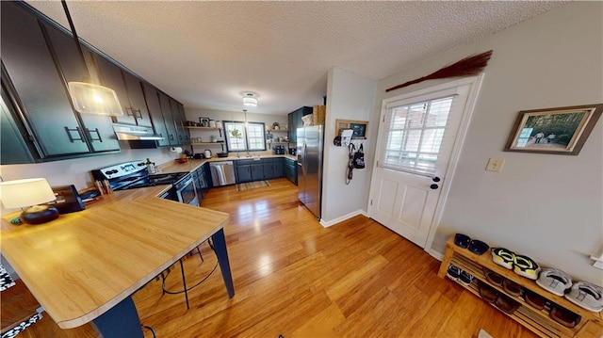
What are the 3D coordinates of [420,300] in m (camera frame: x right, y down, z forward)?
(1.06, 1.17, 1.36)

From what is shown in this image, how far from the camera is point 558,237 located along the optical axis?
111 centimetres

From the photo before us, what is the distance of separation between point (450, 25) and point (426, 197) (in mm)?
1610

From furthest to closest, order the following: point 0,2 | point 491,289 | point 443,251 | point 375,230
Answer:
point 375,230 → point 443,251 → point 491,289 → point 0,2

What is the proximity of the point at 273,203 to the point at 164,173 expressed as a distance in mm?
1830

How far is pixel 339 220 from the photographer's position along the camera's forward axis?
2.43m

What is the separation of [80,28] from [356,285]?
10.4ft

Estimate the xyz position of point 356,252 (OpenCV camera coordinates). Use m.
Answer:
(0.67, 1.01, 1.86)

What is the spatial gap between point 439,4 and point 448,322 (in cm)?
232

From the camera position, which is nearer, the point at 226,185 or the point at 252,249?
the point at 252,249

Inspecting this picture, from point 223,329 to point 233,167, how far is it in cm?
328

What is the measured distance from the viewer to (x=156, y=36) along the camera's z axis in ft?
4.18

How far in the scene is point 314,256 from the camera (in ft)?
5.92

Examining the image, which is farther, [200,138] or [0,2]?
[200,138]

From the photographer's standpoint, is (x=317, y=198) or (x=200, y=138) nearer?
(x=317, y=198)

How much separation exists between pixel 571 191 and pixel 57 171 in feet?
13.2

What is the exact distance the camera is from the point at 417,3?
101 cm

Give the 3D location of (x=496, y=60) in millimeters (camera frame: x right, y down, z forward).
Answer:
(1611, -897, 1271)

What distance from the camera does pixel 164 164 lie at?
3.01m

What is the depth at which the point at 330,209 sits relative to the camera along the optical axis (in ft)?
7.60

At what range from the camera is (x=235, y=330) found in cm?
116

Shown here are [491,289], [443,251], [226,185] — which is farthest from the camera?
[226,185]

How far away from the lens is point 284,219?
8.27 feet
